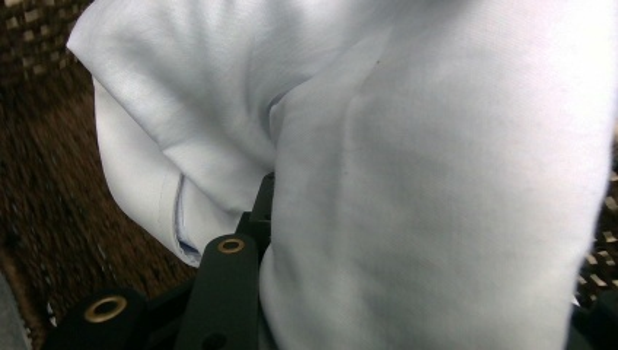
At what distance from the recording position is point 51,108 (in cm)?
24.9

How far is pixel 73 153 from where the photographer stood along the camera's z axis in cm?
24.1

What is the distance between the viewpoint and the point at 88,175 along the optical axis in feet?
0.78

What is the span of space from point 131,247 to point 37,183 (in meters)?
0.09

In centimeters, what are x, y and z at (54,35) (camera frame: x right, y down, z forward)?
(-19.2, -10.5, 23.7)

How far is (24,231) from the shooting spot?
22.7cm

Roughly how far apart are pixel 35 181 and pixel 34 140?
33mm

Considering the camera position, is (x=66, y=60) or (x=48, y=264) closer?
(x=48, y=264)

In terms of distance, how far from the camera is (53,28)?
0.23 metres

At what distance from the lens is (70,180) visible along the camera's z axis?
236mm

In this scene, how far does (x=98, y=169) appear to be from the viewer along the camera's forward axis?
0.24 meters

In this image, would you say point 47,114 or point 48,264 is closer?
point 48,264

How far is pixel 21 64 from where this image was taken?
0.24 m

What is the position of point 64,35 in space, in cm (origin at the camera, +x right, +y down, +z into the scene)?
(-18.8, -10.7, 24.2)

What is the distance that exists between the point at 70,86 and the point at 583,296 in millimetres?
421

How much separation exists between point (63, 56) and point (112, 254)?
0.542 feet

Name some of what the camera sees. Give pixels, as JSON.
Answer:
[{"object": "fabric", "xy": [408, 181]}]
